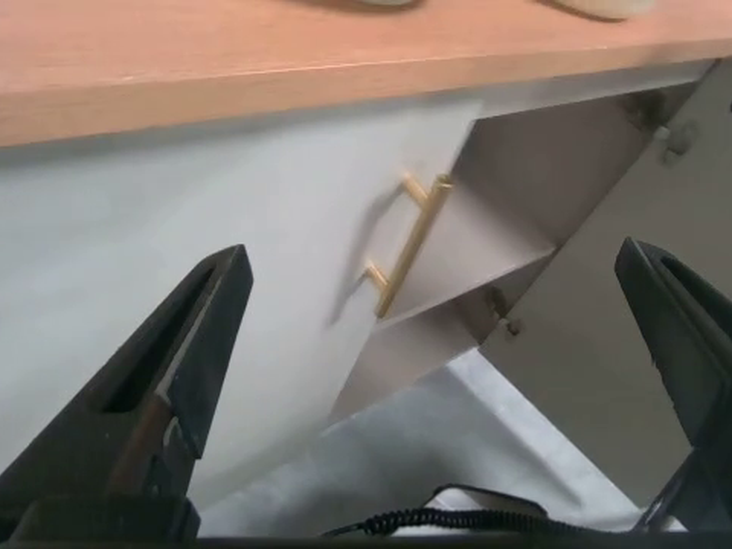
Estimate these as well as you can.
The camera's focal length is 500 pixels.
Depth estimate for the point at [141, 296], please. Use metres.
0.232 metres
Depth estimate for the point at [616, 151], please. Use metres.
0.616 metres
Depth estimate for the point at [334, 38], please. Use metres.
0.179 metres
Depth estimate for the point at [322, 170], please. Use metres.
0.235 metres
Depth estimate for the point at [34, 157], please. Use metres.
0.150 metres
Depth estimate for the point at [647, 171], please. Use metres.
0.590 metres
